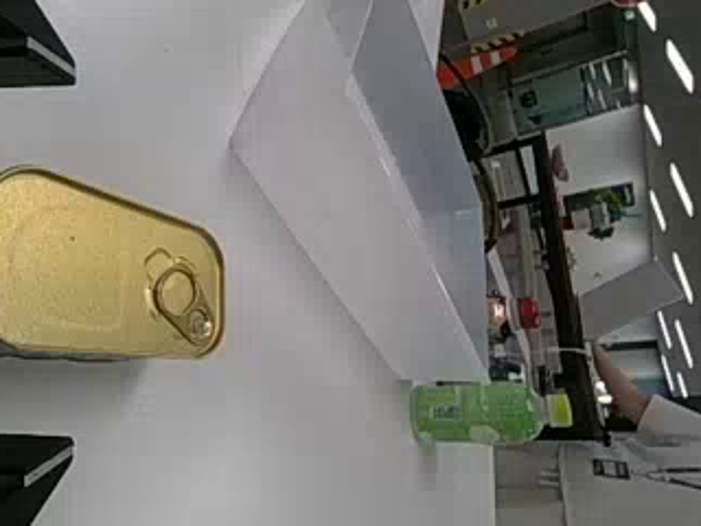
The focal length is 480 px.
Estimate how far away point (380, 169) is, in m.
0.293
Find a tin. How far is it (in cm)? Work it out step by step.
Pixel: (99, 268)
Opposite edges: (63, 358), (73, 180)
Apparent size = sqrt((73 - 63)**2 + (358 - 180)**2) = 178 px
Real size ~ 5.7 cm
Depth = focal length * real size / apparent size = 480 * 5.7 / 178 = 15.4 cm
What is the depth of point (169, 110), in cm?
27.2
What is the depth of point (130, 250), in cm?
17.0
